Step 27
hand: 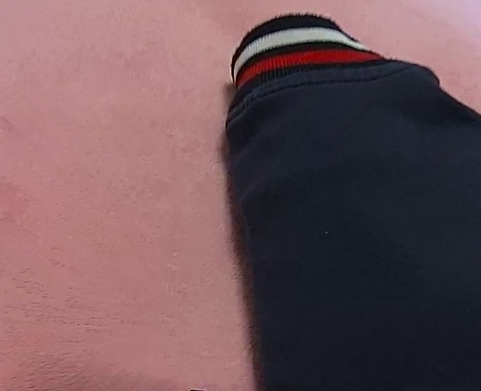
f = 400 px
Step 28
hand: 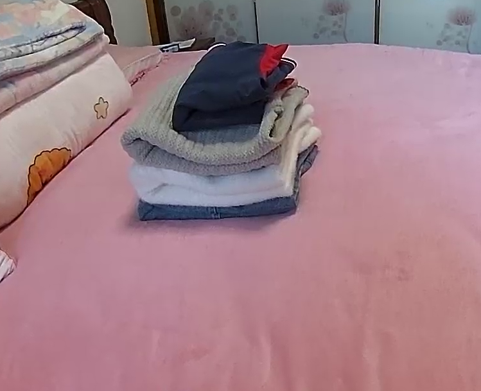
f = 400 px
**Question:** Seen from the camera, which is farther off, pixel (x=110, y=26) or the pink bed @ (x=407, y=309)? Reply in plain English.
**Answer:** Pixel (x=110, y=26) is further away.

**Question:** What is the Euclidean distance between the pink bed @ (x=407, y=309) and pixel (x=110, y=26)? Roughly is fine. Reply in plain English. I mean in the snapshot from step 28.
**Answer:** ~195 centimeters

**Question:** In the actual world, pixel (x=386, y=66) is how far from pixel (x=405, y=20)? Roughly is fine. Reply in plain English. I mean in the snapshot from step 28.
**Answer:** Close to 103 centimeters.

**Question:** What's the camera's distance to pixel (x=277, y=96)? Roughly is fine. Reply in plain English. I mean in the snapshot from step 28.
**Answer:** About 60 centimeters from the camera.

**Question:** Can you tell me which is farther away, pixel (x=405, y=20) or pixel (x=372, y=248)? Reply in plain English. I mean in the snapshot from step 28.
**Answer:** I think pixel (x=405, y=20).

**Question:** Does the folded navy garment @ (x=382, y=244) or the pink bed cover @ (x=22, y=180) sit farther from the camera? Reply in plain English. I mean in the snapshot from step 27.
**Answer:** The pink bed cover, I'd say.

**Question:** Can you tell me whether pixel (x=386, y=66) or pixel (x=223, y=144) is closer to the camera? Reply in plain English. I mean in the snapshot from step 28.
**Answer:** It looks like pixel (x=223, y=144) is nearer.

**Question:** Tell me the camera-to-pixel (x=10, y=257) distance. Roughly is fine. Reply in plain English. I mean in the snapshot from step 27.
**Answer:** It's about 14 centimeters away.

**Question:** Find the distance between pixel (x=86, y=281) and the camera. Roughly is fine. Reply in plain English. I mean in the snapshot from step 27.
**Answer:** It's about 14 centimeters away.

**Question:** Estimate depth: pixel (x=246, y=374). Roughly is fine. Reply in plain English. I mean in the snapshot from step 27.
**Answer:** The camera is 13 centimeters from pixel (x=246, y=374).

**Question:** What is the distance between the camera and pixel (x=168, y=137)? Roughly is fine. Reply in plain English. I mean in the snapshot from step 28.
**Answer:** Roughly 56 centimeters.

